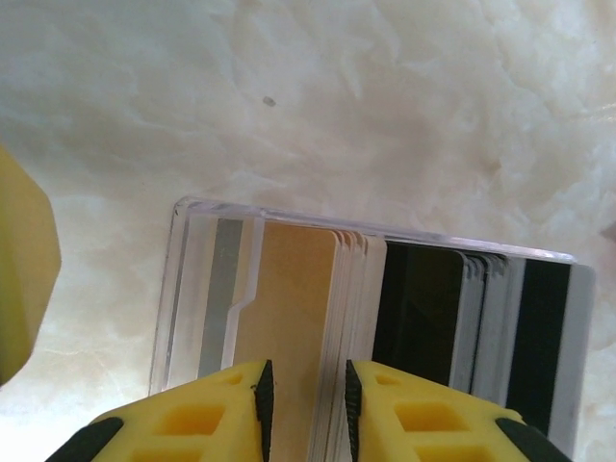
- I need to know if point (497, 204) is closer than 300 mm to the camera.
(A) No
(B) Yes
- B
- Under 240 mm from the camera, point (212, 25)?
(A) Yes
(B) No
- A
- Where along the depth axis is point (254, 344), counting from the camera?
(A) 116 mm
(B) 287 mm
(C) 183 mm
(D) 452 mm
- A
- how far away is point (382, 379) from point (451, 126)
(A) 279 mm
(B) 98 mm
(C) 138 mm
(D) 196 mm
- C
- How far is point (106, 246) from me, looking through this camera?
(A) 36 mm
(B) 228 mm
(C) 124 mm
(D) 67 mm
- C
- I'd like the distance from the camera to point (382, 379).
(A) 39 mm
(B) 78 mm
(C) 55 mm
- B
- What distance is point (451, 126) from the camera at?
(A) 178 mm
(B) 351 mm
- A
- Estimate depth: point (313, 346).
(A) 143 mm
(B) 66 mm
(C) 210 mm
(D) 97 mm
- D
